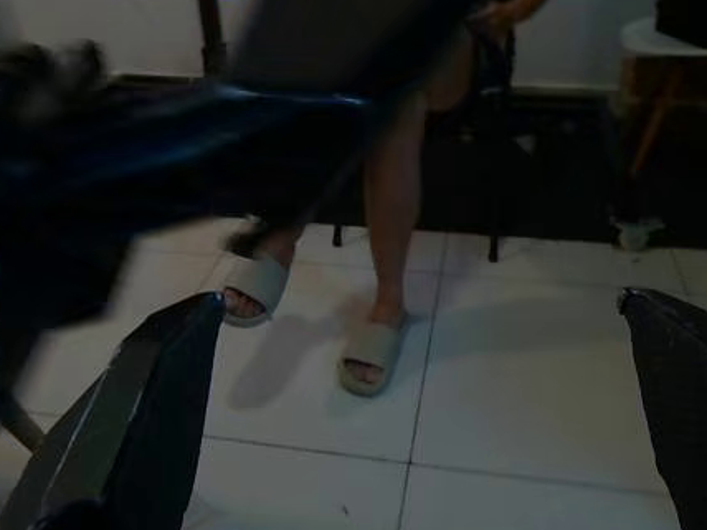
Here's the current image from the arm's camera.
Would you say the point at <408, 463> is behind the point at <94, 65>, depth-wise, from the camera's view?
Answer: Yep
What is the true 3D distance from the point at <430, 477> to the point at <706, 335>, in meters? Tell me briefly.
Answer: My estimate is 1.03m.
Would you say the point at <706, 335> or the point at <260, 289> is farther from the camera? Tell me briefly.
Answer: Looks like the point at <260, 289>.
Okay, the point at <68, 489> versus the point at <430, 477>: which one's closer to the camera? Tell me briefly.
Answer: That's the point at <68, 489>.
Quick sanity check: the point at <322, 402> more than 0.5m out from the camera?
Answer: Yep
